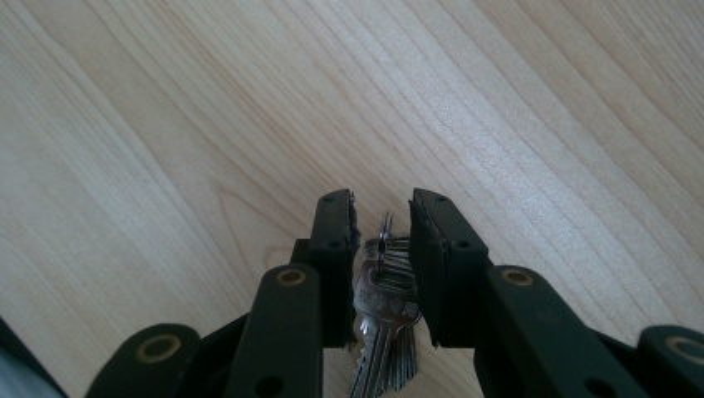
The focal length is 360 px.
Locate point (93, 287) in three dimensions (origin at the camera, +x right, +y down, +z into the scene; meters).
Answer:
(-0.098, 0.034, 0.137)

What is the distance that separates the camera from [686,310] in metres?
0.123

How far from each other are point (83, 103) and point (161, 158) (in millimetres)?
37

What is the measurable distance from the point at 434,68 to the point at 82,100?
13.0cm

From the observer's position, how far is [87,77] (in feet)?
0.439

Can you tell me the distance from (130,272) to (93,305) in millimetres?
20

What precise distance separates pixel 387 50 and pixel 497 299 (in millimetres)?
94

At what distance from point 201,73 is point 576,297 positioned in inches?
6.11

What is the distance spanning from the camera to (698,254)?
0.121m

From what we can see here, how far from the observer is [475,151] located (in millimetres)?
125

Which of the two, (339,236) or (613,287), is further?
(613,287)

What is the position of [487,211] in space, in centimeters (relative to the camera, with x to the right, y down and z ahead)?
(4.7, 0.5, 12.6)

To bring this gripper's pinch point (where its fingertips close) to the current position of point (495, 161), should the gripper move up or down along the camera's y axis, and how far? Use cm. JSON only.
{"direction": "up", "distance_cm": 1.9}

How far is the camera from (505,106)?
0.124 metres

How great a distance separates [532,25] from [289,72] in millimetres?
85

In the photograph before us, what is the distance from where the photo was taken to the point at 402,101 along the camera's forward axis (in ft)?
0.413

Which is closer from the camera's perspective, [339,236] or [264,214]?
[339,236]

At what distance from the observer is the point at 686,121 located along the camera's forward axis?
0.120 meters

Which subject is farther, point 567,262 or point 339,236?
point 567,262

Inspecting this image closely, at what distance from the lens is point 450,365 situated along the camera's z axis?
0.423ft

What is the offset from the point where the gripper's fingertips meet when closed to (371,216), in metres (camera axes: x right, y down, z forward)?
(-0.002, 0.000, 0.016)

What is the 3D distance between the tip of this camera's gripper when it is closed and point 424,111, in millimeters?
42

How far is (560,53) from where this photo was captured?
0.122m

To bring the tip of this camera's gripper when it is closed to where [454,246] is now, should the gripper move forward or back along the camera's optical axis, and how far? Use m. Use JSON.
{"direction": "back", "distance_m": 0.038}

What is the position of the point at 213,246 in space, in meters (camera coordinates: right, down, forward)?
(-0.051, 0.018, 0.133)
